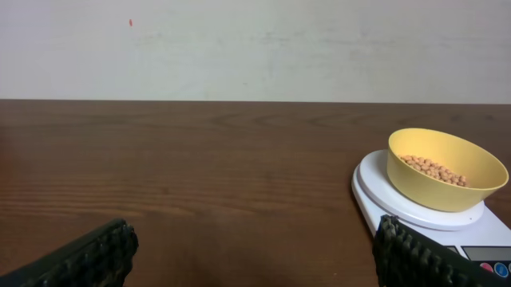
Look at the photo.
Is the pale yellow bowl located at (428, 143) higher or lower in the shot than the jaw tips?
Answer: higher
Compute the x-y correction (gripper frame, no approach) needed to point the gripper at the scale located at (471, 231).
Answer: right by 0.229 metres, down by 0.133 metres
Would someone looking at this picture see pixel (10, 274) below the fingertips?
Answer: yes
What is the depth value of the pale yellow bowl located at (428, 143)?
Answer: 0.341 metres
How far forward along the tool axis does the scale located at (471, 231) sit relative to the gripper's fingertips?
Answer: 0.134 metres
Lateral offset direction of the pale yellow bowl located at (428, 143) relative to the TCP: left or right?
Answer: right
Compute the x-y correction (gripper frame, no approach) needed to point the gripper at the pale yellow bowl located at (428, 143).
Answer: right by 0.226 metres, down by 0.078 metres
